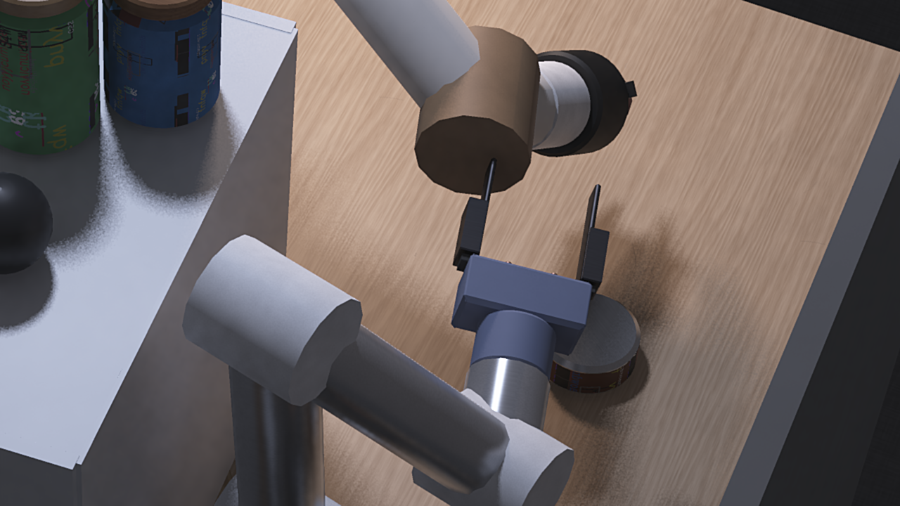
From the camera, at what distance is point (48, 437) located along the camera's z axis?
182.7 centimetres

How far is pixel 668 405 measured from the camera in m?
2.360

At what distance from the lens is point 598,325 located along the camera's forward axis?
2.363 meters

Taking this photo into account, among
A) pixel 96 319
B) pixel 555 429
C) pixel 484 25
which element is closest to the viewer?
pixel 96 319

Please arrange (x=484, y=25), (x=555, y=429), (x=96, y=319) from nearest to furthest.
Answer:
(x=96, y=319) → (x=555, y=429) → (x=484, y=25)

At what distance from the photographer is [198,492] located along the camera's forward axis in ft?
7.193

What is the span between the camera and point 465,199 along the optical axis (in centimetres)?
248.8

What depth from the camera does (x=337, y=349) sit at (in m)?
1.854

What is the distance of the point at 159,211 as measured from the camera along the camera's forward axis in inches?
77.00

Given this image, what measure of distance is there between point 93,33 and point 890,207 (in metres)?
0.532

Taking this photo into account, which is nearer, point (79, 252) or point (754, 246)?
point (79, 252)

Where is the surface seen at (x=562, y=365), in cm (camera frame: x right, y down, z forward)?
(9.0, 9.0, 233.9)

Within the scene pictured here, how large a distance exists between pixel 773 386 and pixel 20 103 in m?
0.573

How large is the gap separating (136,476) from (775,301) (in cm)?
68.0

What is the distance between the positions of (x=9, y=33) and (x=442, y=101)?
0.381 meters

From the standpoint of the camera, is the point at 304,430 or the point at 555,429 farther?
the point at 555,429

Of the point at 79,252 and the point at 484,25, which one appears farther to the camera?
the point at 484,25

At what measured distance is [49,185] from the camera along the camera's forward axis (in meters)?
1.964

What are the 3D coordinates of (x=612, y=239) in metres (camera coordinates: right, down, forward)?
(0.138, -0.011, 2.471)

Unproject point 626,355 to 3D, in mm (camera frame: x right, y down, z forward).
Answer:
(142, 83, 2346)

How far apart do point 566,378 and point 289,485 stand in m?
0.440

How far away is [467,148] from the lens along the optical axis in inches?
84.78

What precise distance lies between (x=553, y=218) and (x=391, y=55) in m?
0.360
